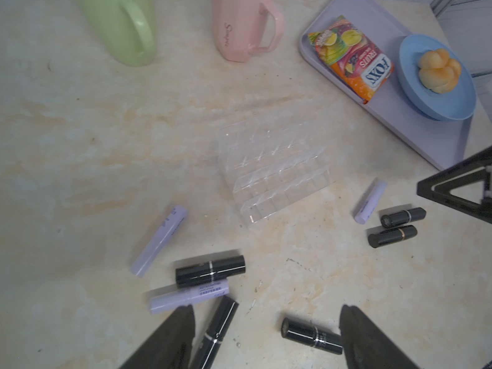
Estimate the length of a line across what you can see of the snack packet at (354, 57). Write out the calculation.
Real size ≈ 12.8 cm
Edge pixels: (326, 29), (380, 84)
Size in the image = √((380 − 326)² + (84 − 29)²) = 77 px
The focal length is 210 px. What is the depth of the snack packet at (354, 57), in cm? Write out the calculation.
Distance from the camera = focal length × real size ÷ size in the image = 210 × 12.8 ÷ 77 = 34.9 cm
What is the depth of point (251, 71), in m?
0.33
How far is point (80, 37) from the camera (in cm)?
27.3
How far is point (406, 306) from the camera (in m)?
0.30
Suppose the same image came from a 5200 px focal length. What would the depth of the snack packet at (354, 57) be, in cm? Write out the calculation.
Distance from the camera = focal length × real size ÷ size in the image = 5200 × 12.8 ÷ 77 = 864.4 cm
